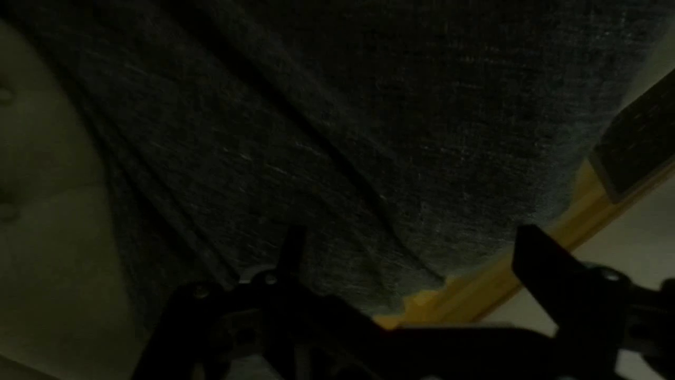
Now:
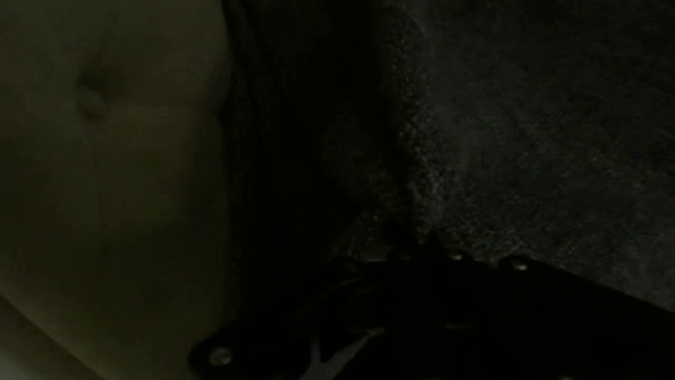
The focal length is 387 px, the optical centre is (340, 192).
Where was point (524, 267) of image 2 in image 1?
on the gripper
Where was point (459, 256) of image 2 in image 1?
on the gripper
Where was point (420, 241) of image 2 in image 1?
on the gripper
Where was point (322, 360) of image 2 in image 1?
on the gripper
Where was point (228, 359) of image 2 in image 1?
on the gripper
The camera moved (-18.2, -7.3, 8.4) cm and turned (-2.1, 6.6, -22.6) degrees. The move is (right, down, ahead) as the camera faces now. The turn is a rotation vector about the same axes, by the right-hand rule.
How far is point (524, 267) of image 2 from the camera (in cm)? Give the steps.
Same point in image 1: it moves with the camera, so can't triangulate
Estimated depth: about 12.0 cm
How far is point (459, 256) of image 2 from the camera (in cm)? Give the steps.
Same point in image 1: it moves with the camera, so can't triangulate
Estimated depth: about 12.7 cm
